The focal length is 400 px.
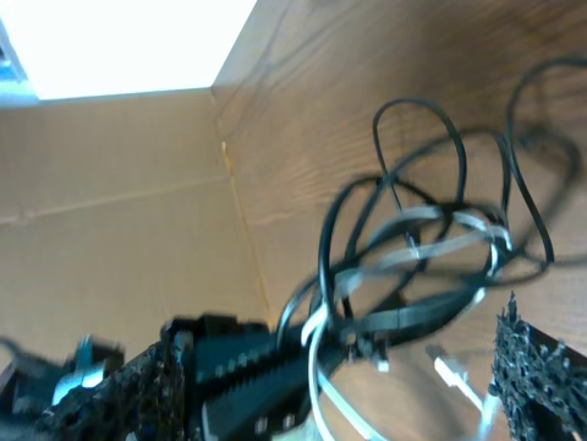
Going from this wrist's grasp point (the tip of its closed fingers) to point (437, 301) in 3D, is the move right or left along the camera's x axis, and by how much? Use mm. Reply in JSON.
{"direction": "right", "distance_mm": 77}

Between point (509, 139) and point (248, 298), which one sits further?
point (248, 298)

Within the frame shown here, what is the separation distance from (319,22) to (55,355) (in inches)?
30.12

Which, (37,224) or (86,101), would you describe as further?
(86,101)

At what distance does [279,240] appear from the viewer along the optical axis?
788 millimetres

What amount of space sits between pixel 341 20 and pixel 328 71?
0.066 meters

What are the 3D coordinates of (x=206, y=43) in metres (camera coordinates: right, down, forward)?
(-0.162, -0.331, 0.753)

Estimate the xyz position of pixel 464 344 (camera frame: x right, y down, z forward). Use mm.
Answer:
(178, 130, 401)

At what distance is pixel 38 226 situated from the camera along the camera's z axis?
803mm

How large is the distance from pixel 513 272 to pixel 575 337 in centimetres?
6.6

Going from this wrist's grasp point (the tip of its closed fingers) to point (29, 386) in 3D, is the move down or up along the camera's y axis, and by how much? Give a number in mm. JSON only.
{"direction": "down", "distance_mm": 55}

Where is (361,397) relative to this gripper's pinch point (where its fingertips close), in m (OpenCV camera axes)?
(0.103, 0.251, 0.539)

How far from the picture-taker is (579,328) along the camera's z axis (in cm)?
28.6

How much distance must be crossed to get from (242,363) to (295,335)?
0.031 metres

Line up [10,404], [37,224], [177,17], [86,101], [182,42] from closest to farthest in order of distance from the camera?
[10,404] → [177,17] → [182,42] → [37,224] → [86,101]

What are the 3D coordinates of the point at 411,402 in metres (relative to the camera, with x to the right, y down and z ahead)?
(0.156, 0.239, 0.511)

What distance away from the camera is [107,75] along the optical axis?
2.628 ft

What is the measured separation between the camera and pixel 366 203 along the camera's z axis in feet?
1.624

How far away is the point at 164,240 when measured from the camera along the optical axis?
0.891 metres

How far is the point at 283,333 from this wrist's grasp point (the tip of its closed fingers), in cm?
11.4

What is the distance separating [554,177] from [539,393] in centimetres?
26.8

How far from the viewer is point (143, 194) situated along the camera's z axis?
88.4 cm

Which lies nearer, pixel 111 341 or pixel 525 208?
pixel 525 208

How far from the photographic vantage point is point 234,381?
20.4cm

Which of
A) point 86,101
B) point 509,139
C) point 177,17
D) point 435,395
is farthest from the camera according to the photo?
point 86,101

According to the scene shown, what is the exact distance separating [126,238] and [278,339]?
740 mm

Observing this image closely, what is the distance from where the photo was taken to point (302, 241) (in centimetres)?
69.5
